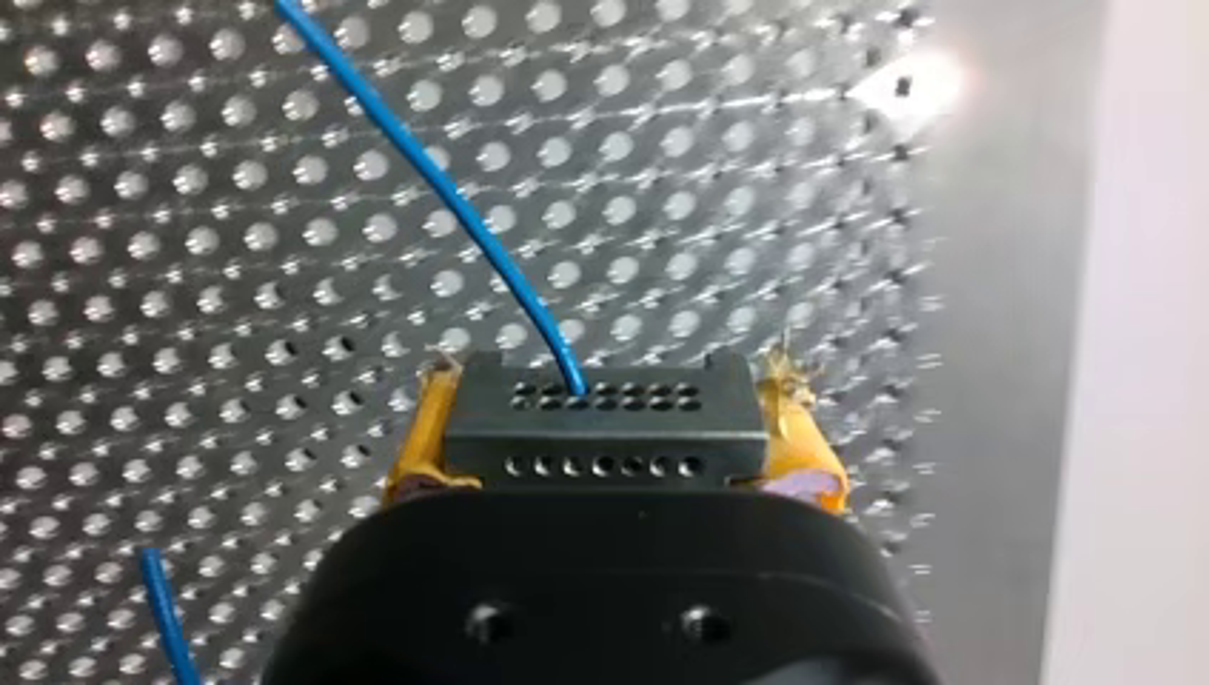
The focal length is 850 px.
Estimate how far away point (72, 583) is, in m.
0.321
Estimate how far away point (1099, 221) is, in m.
0.291
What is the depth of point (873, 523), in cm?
30.9
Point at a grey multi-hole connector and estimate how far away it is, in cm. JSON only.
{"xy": [665, 423], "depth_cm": 12.2}
